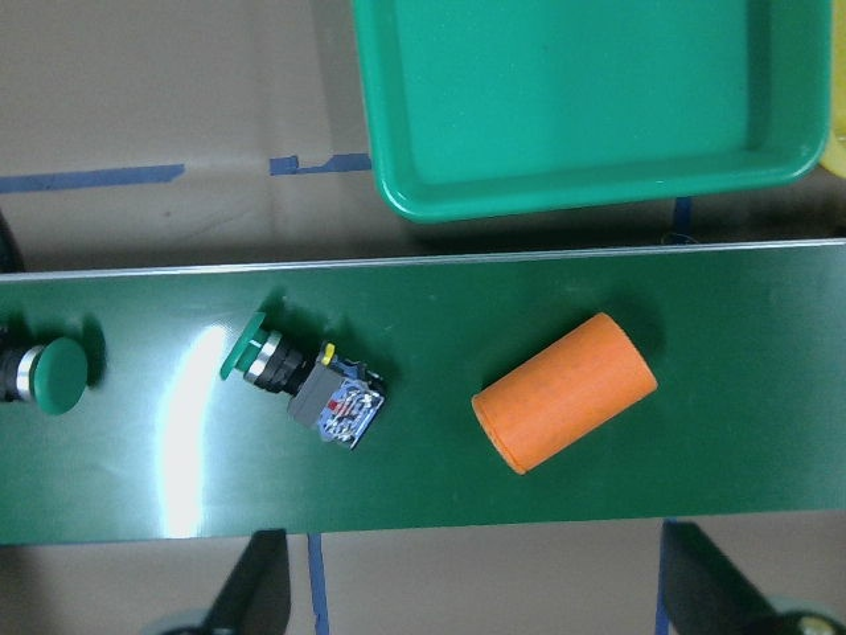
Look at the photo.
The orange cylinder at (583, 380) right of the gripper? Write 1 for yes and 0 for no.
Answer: 1
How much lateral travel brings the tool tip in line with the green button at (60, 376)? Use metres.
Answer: Best guess: 0.19 m to the left.
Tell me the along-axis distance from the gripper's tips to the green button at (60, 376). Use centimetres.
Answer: The green button at (60, 376) is 14 cm ahead.
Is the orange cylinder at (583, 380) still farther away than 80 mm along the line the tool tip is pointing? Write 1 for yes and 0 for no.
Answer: 1
